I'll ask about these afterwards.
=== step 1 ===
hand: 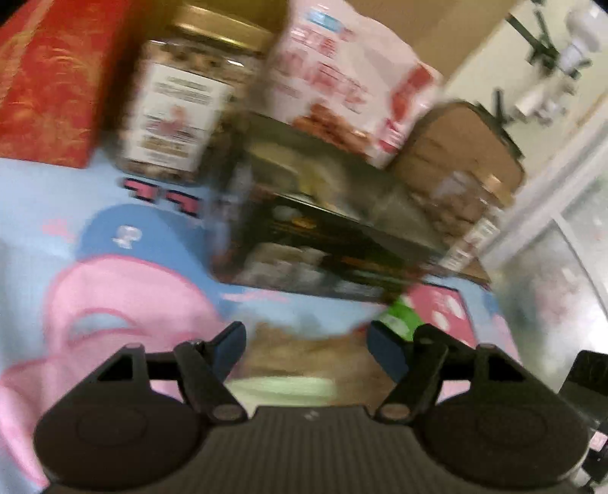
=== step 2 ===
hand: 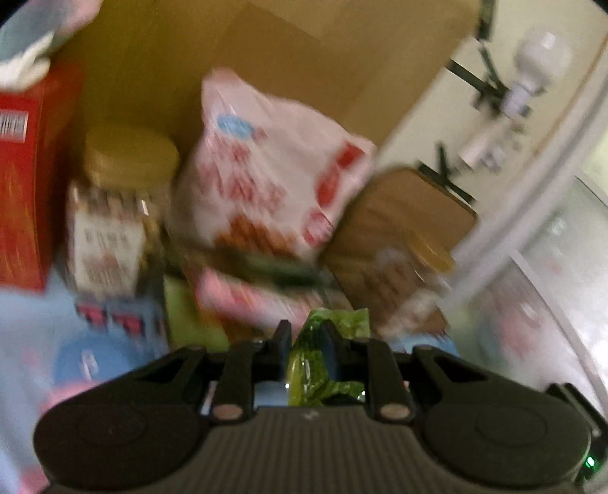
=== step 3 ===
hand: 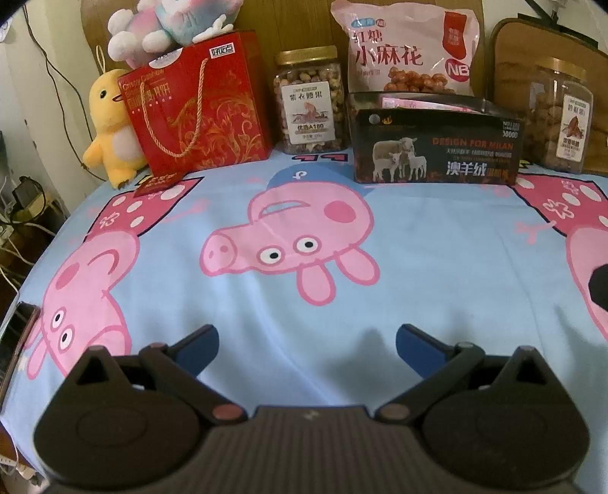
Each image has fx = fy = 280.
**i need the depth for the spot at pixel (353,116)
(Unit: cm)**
Around 24 cm

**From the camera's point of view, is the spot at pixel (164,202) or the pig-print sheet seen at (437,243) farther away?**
The spot at pixel (164,202)

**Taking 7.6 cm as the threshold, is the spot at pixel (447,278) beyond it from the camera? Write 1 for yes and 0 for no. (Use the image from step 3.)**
1

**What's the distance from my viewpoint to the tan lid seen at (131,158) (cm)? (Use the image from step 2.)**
Around 17 cm

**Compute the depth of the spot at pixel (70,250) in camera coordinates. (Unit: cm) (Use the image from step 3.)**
Around 30 cm

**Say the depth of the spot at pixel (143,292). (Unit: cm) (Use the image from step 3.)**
Around 22 cm

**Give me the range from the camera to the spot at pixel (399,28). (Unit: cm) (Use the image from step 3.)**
Around 28 cm

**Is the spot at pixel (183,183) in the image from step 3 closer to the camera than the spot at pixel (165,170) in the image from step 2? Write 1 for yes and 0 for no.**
0

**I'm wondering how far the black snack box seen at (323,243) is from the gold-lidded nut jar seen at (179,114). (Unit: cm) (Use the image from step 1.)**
Around 14 cm

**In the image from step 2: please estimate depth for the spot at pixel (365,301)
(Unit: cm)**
Around 42 cm

